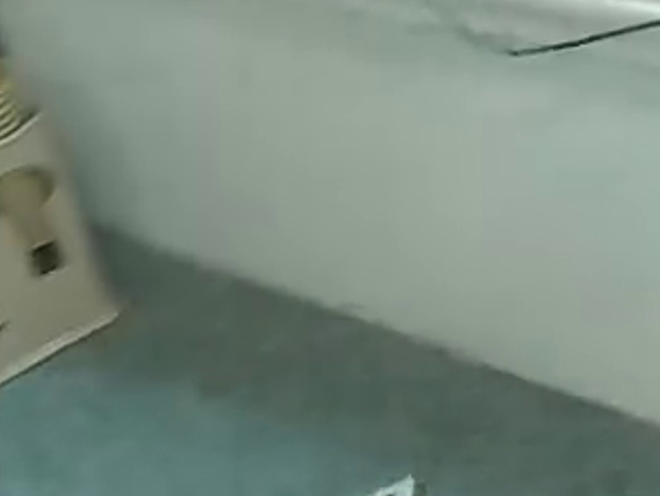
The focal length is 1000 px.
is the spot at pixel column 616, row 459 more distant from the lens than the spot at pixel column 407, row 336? nope
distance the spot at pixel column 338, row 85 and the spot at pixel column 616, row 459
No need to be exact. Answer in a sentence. A straight line from the spot at pixel column 338, row 85 to the spot at pixel column 616, row 459 would be 11in long.
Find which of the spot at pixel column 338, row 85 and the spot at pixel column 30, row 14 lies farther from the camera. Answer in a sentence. Between the spot at pixel column 338, row 85 and the spot at pixel column 30, row 14, the greater distance from the camera belongs to the spot at pixel column 30, row 14.
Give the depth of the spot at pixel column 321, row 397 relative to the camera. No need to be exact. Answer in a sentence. The scene depth at the spot at pixel column 321, row 397 is 25in.
